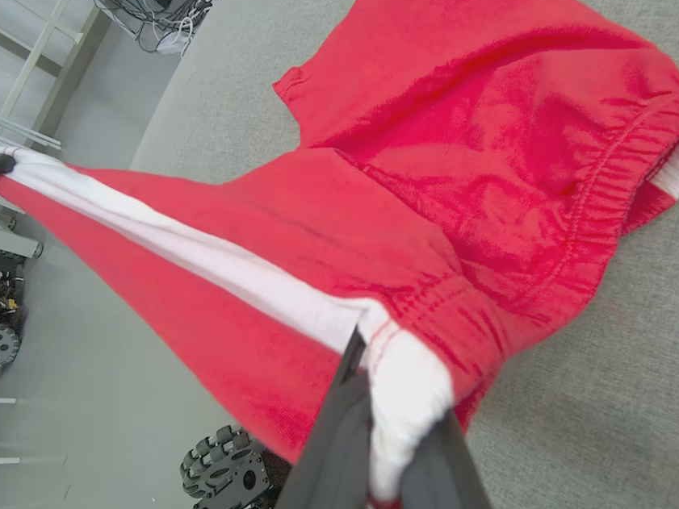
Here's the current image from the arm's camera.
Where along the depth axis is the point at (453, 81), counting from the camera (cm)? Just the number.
21.0
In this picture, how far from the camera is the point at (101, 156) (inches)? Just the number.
74.8
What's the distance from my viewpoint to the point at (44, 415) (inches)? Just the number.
57.9
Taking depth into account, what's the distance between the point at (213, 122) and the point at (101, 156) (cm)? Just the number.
175.8
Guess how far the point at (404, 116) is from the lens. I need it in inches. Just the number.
8.8
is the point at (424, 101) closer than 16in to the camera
yes
